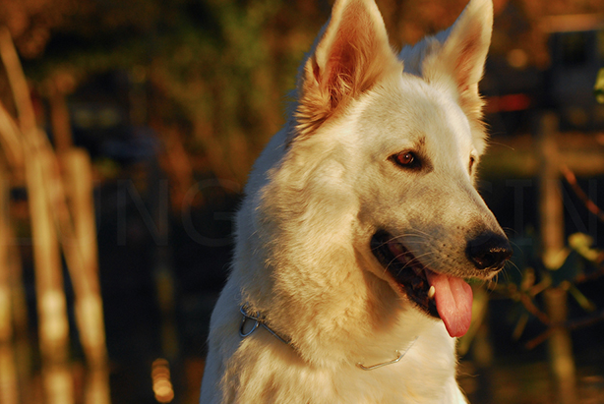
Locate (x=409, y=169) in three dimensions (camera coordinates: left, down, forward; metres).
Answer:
(-0.39, -0.12, 2.74)

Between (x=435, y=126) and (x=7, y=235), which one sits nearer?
(x=435, y=126)

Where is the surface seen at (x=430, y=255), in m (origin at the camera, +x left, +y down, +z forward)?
(-0.44, 0.18, 2.61)

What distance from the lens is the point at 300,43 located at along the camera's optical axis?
18.2m

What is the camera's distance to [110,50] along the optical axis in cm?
1607

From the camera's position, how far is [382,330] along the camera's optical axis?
272cm

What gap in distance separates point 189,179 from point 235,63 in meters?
3.91

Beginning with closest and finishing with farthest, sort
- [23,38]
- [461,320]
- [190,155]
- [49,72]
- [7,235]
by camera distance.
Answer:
[461,320] → [7,235] → [23,38] → [49,72] → [190,155]

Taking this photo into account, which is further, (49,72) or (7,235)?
(49,72)

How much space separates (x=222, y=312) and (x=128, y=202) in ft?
54.9

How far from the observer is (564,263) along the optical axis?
13.6 ft

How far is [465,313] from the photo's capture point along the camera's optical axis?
8.83ft

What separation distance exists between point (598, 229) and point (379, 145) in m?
12.4

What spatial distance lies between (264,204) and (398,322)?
0.65 metres

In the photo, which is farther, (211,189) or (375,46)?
(211,189)

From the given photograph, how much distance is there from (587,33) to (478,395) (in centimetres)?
2091

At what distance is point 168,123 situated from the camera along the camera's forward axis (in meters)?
20.5

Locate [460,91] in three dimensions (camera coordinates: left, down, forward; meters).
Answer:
(-0.65, -0.45, 3.14)

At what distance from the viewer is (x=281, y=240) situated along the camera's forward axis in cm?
266

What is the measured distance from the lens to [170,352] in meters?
11.5

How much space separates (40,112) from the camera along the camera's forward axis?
23876 millimetres

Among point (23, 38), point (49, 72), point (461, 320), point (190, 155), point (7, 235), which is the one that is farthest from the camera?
point (190, 155)

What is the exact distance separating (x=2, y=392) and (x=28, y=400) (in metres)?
0.63
